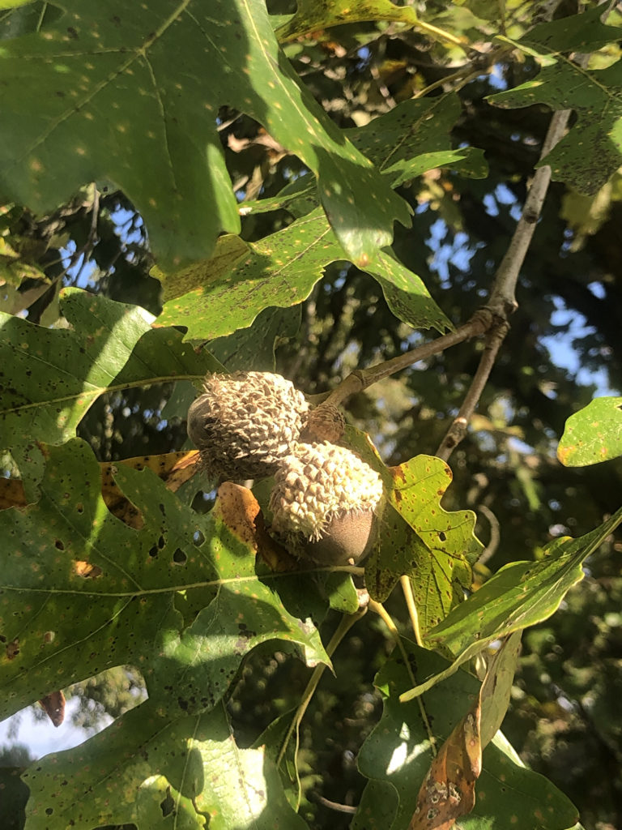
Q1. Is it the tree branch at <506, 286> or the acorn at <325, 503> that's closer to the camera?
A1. The acorn

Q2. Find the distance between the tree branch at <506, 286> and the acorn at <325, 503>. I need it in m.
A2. 0.107 m

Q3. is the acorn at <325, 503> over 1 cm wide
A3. Yes

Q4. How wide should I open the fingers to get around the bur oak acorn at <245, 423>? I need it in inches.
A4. 1.1 in

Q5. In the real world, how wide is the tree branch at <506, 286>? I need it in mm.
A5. 6 mm

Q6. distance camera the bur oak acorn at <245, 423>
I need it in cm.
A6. 21.7 cm

